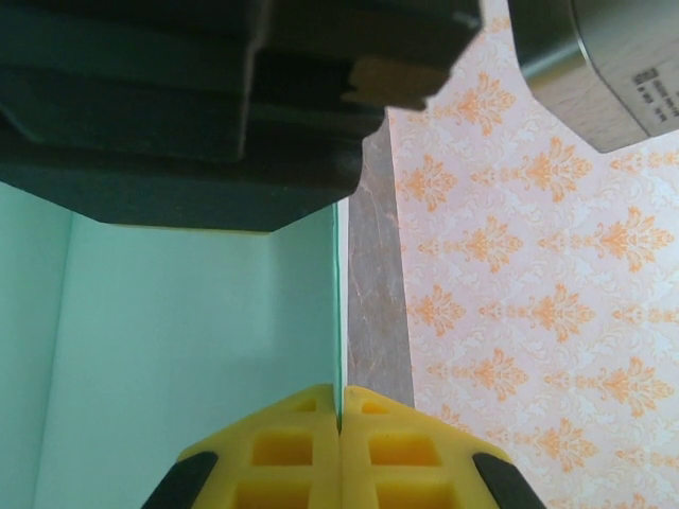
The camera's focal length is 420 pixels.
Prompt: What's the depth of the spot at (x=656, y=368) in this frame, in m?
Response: The spot at (x=656, y=368) sits about 0.389 m away.

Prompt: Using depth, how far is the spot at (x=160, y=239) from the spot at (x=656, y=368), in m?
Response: Close to 0.450 m.

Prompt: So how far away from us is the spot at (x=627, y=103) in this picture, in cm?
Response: Depth: 7.0 cm.

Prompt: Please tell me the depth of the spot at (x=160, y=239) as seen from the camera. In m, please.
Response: About 0.147 m from the camera.

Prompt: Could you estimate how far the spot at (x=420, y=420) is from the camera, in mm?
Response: The spot at (x=420, y=420) sits about 73 mm away.

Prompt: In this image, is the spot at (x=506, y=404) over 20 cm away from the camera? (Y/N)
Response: Y

